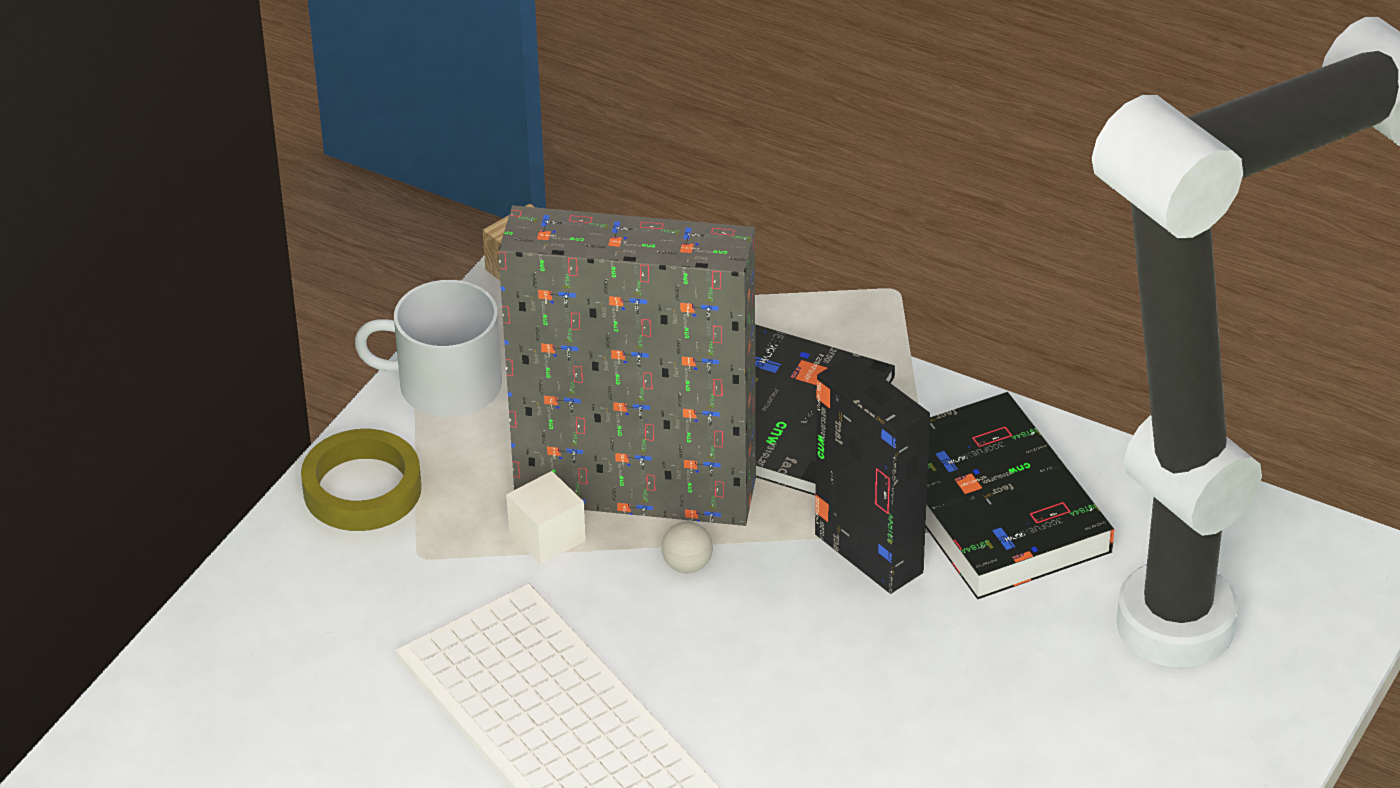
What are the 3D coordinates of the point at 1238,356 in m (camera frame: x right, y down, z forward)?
(0.649, -0.045, 4.434)

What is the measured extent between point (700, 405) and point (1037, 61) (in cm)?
195.4

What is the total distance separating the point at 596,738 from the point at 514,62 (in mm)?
1687

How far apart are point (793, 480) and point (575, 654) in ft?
0.90

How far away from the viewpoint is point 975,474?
10.183ft

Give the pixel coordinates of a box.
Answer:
(871, 473)

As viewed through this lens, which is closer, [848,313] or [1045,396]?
[848,313]

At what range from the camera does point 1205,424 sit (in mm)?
2810

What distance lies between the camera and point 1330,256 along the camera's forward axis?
14.984 feet

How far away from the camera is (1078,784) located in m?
2.89

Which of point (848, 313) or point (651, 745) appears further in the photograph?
point (848, 313)

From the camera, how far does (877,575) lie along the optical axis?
9.984ft

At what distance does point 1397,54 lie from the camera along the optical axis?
287.8cm

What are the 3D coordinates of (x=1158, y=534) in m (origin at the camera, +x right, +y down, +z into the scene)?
(0.363, 0.111, 2.917)

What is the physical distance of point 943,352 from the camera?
444.6 cm

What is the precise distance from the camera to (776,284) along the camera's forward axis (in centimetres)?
454.2

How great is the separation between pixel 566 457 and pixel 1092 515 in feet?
1.45
